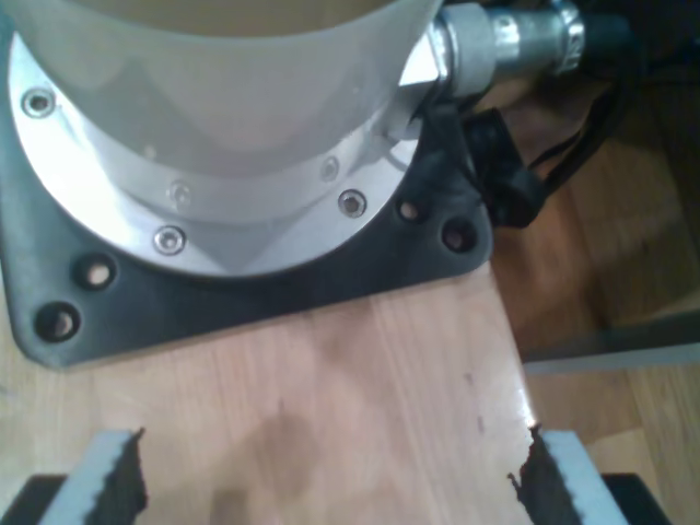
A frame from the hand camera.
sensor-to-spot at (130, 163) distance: 4.9 in.
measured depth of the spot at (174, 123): 3.9 in.
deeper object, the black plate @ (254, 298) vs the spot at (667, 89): The spot at (667, 89).
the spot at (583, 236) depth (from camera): 41.0 in.
